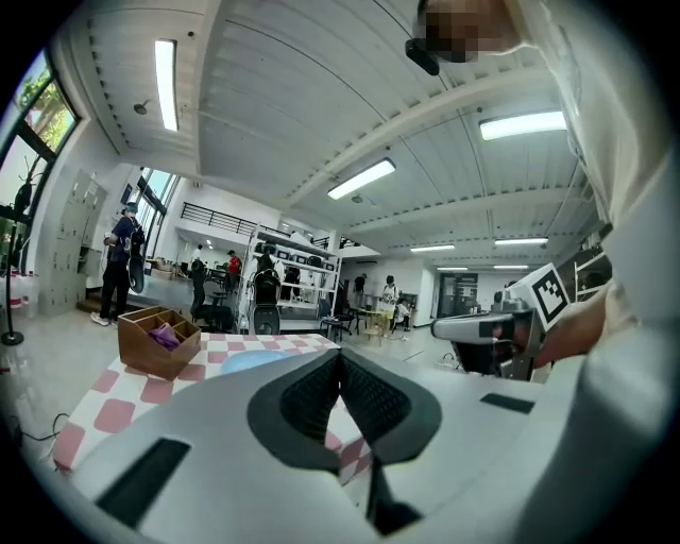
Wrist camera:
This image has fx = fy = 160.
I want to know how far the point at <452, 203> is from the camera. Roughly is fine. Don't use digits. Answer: Two hundred fifty-three centimetres
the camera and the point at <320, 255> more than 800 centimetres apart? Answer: No
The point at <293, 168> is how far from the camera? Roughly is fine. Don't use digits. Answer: Two hundred thirty-eight centimetres
